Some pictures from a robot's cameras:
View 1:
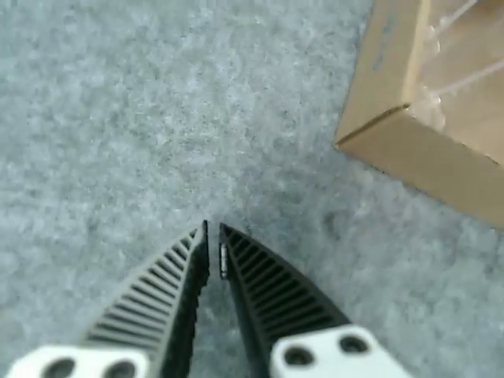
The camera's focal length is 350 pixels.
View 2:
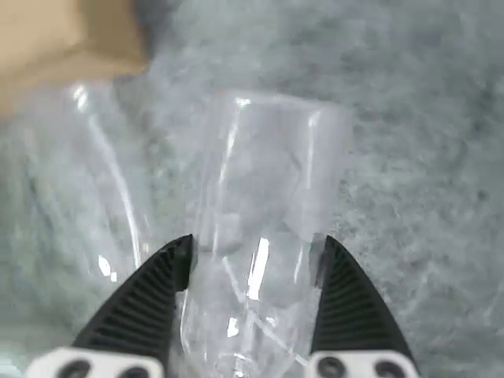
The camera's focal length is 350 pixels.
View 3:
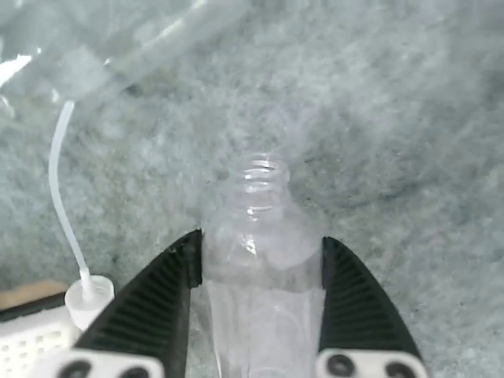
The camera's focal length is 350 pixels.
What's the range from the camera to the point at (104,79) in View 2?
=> The camera is separated from the point at (104,79) in View 2 by 18.4 cm.
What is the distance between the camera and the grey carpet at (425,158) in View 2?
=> The grey carpet at (425,158) in View 2 appears at a camera distance of 17.2 cm.
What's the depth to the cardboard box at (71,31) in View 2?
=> The cardboard box at (71,31) in View 2 has a depth from the camera of 12.8 cm.
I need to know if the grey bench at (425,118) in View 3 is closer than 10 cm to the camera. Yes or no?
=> No
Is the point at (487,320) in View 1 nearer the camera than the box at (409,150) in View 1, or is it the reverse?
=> From the camera's viewpoint, the closer of the point at (487,320) in View 1 and the box at (409,150) in View 1 is the box at (409,150) in View 1.
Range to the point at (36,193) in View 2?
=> The z-distance from the camera to the point at (36,193) in View 2 is 20.1 cm.
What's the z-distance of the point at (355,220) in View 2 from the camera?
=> The point at (355,220) in View 2 is at a depth of 18.1 cm.
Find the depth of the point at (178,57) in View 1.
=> The point at (178,57) in View 1 is at a depth of 16.9 cm.
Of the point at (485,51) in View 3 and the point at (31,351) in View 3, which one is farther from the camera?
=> Of the point at (31,351) in View 3 and the point at (485,51) in View 3, the more remote from the camera is the point at (31,351) in View 3.
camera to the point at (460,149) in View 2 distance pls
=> The depth of the point at (460,149) in View 2 is 16.9 cm.
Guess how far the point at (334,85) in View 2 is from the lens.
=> The range from the camera to the point at (334,85) in View 2 is 17.1 cm.
